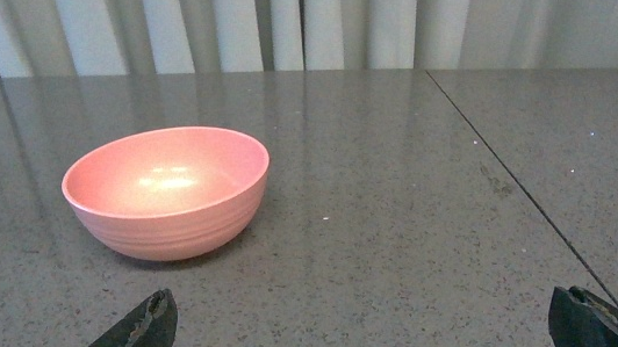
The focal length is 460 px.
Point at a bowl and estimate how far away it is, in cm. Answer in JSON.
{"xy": [167, 193], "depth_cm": 37.3}
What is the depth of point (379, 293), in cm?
27.8
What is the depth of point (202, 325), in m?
0.258
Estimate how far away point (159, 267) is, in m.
0.302
